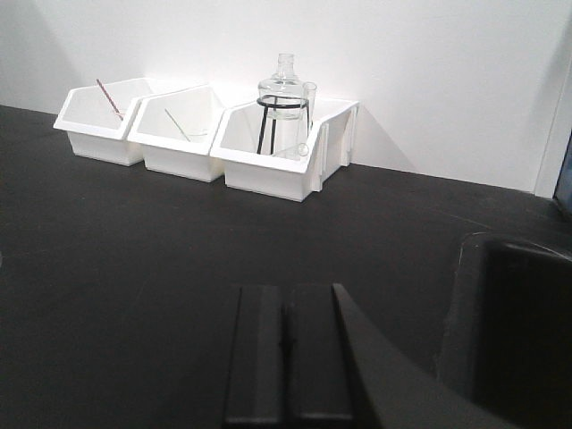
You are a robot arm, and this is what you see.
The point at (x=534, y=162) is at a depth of sixty-seven centimetres.
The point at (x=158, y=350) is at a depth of thirty-six centimetres.
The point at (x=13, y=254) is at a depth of forty-nine centimetres.
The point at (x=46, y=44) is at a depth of one hundred centimetres.
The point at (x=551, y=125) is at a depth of sixty-four centimetres.
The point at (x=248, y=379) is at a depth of eight centimetres.
